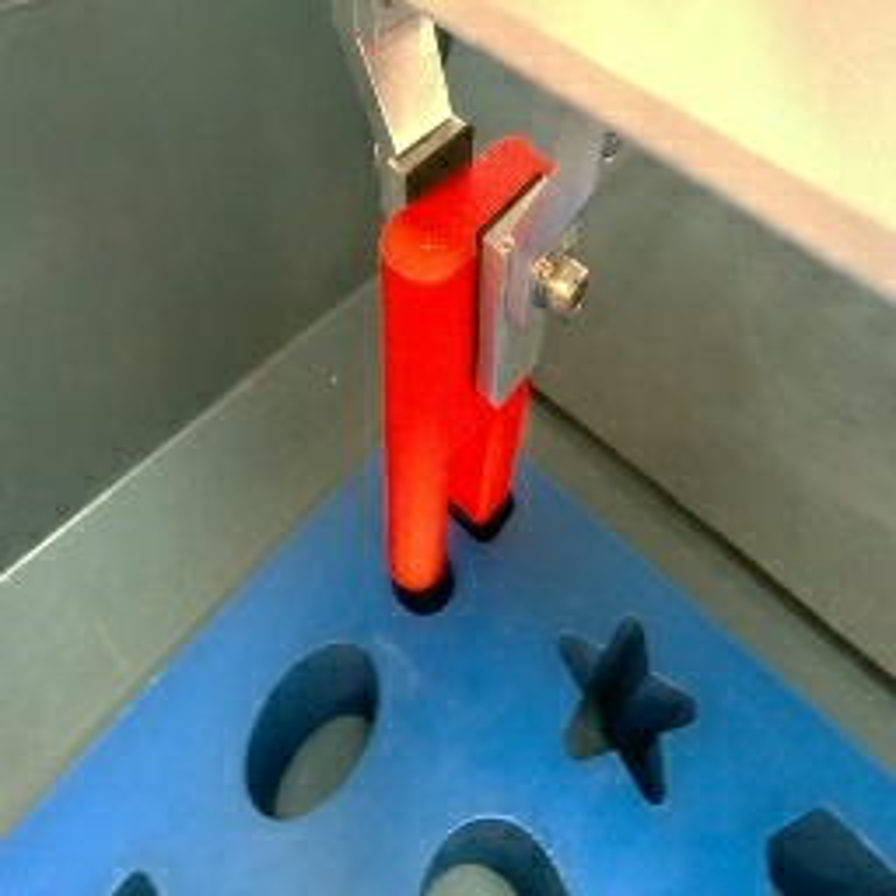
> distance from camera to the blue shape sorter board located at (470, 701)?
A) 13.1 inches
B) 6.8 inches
B
